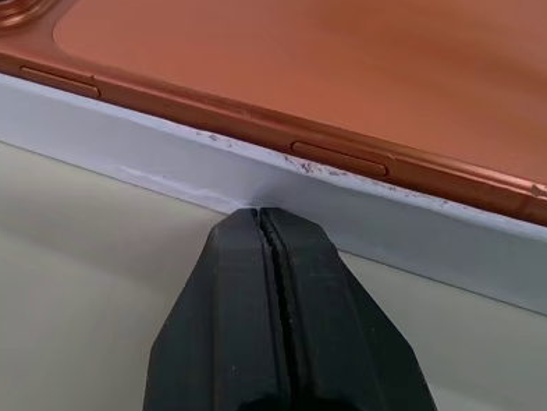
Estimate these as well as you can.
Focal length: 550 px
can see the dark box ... NO
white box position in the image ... <180, 167>
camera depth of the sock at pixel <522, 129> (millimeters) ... not in this picture
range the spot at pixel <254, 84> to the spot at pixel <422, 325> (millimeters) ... 51
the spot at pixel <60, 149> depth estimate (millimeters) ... 106
